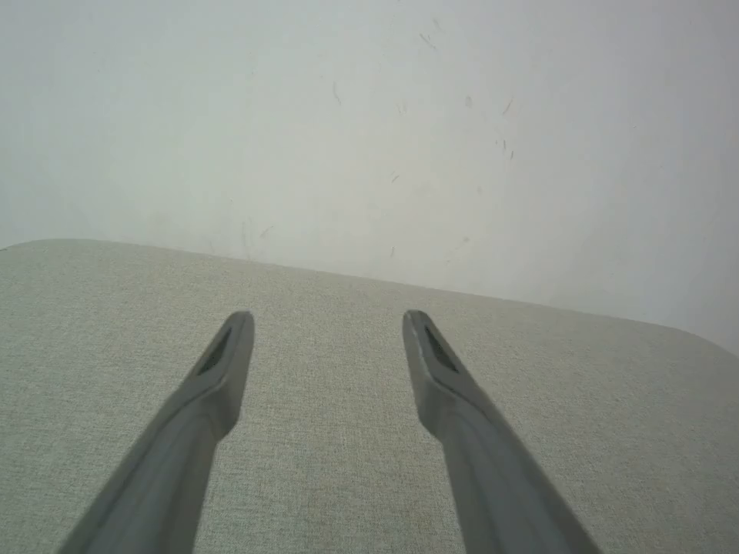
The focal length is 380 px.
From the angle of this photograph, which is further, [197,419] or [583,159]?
[583,159]

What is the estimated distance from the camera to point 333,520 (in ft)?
0.715

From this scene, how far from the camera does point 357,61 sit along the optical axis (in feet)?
1.790

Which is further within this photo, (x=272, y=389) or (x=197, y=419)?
(x=272, y=389)

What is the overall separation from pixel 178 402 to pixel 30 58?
70.0 cm

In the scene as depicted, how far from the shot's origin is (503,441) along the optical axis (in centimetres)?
6.6

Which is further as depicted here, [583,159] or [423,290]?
[583,159]

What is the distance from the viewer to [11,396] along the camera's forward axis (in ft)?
0.761

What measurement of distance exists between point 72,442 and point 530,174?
686mm

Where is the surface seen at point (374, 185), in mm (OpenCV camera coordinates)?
(7, -152, 633)

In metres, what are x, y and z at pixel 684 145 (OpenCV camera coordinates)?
(0.539, -0.225, 0.663)

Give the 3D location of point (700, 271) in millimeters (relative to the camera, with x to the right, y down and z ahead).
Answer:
(662, -10, 788)

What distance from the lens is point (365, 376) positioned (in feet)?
1.048

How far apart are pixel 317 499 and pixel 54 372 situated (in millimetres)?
209

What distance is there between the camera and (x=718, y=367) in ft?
1.733

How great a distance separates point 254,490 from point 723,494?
0.357 m

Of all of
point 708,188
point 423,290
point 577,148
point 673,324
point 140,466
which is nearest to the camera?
point 140,466

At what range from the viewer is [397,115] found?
586 millimetres

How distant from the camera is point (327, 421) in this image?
0.885 feet

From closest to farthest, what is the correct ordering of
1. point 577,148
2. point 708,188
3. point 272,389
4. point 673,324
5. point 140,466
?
point 140,466
point 272,389
point 577,148
point 708,188
point 673,324

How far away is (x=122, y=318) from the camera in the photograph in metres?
0.325

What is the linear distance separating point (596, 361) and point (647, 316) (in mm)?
502

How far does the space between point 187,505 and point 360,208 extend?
60.6cm
